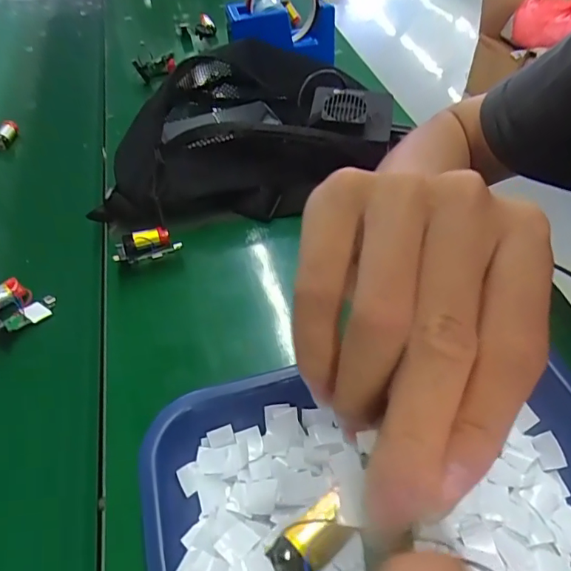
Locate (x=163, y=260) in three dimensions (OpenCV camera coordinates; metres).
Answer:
(-0.101, -0.020, 0.392)

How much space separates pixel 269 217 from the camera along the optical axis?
1.416 ft

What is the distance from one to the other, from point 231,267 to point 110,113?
30.2cm

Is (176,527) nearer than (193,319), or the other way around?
(176,527)

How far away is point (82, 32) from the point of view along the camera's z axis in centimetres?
75.2

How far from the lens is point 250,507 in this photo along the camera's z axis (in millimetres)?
255

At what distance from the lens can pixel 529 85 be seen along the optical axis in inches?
11.78

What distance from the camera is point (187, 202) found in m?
0.421

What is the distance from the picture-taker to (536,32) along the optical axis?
185.4 cm

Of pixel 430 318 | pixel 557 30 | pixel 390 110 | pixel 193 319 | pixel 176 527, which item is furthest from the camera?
pixel 557 30

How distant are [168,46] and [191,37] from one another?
0.352ft

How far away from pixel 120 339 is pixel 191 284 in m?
0.068

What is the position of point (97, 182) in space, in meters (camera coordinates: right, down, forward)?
(-0.217, -0.119, 0.546)

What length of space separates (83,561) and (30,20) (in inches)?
29.40

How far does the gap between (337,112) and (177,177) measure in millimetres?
157

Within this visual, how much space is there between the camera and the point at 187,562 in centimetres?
22.5

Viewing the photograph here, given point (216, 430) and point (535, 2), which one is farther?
point (535, 2)

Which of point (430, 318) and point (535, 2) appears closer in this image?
point (430, 318)

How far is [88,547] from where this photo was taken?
0.402 meters

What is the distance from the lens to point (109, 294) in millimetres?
382

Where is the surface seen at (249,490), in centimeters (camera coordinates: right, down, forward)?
(-2.0, 11.3, 26.1)

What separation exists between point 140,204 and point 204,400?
201 millimetres

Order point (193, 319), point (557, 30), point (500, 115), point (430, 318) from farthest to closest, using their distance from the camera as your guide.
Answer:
point (557, 30) → point (193, 319) → point (500, 115) → point (430, 318)
